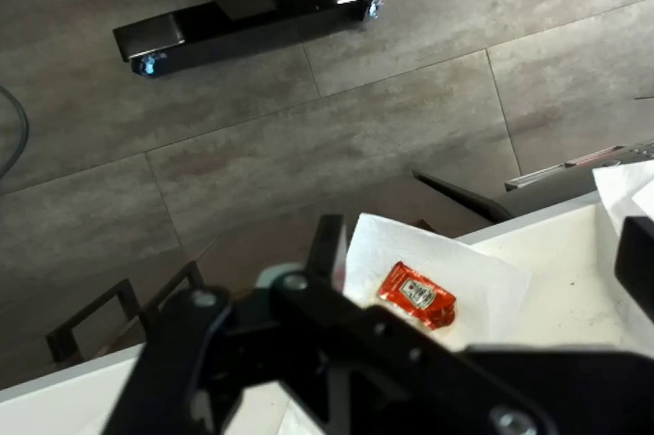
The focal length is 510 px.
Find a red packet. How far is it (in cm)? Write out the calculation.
Pixel: (407, 290)
Edge pixels: (387, 277), (453, 319)
Span in pixels = sqrt((453 - 387)^2 + (319 - 277)^2) = 78 px
Real span ≈ 7.9 cm
Distance from the camera = focal length * real span / span in pixels = 510 * 7.9 / 78 = 51.7 cm
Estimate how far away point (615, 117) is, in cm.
133.4
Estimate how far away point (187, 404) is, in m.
0.081
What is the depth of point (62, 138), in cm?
117.5
